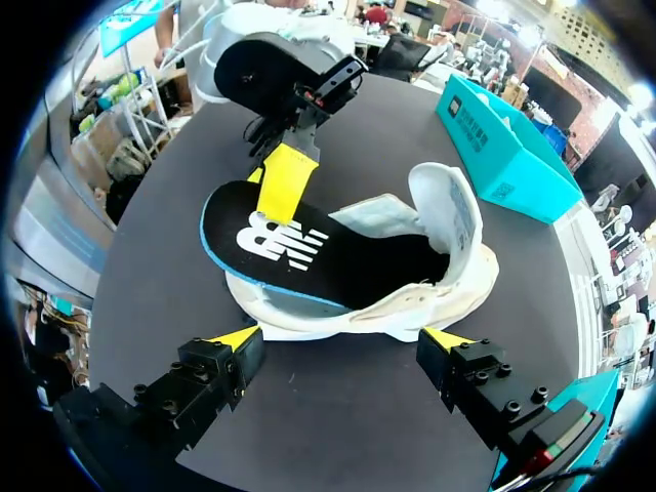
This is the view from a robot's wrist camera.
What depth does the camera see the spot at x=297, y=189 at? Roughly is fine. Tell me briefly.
116 mm or so.

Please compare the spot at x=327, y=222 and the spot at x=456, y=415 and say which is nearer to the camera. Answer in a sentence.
The spot at x=327, y=222 is in front.

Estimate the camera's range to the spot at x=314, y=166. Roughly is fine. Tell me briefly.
Depth: 116 mm.

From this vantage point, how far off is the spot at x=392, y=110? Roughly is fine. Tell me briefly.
Estimated at 444 mm.

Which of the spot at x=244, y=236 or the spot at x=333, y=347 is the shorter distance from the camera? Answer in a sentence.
The spot at x=244, y=236 is closer.

